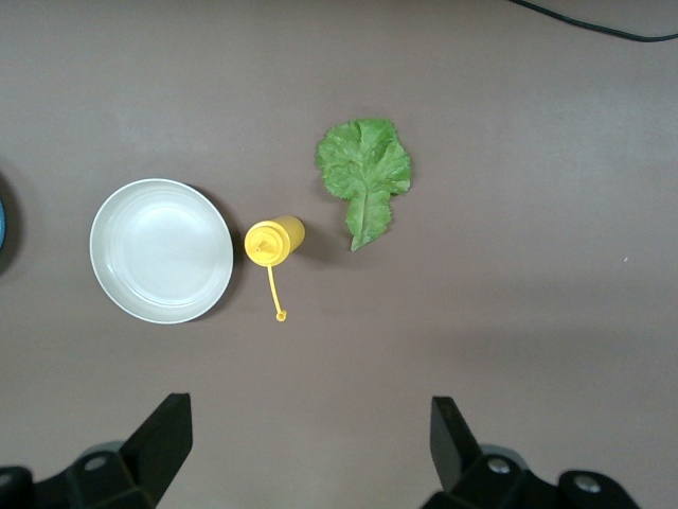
- point (211, 433) distance from viewpoint: 24in.
- point (264, 225) camera depth: 17in.
- point (224, 475) distance from viewpoint: 24in.
- point (201, 403) or point (494, 108) farther away: Point (201, 403).
